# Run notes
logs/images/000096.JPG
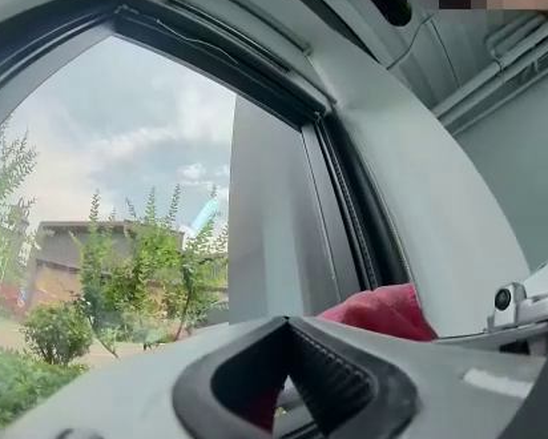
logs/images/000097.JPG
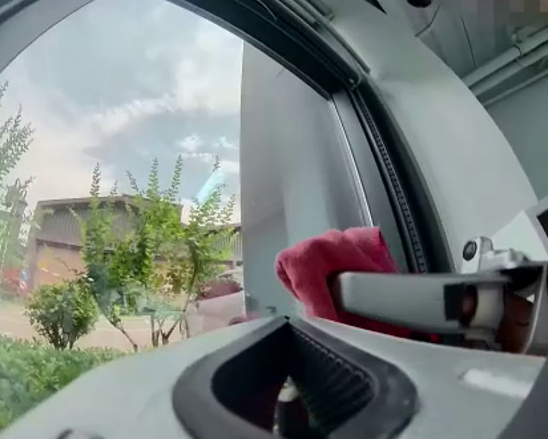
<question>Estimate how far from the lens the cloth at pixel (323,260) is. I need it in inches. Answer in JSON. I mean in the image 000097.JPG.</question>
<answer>{"estimate_in": 4.9}</answer>
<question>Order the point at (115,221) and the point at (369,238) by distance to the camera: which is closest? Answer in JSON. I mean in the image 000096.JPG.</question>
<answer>{"estimate": "point at (369,238)"}</answer>
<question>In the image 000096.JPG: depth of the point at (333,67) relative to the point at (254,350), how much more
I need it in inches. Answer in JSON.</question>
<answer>{"estimate_in": 24.9}</answer>
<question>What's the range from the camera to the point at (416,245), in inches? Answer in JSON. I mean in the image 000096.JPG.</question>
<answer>{"estimate_in": 14.2}</answer>
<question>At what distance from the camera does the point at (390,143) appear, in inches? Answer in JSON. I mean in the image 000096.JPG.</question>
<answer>{"estimate_in": 18.0}</answer>
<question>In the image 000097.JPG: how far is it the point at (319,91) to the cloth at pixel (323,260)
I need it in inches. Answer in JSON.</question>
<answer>{"estimate_in": 26.4}</answer>
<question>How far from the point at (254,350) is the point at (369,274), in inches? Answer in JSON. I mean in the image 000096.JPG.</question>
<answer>{"estimate_in": 13.8}</answer>
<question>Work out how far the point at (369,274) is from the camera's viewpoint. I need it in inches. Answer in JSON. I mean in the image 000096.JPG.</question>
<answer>{"estimate_in": 14.5}</answer>
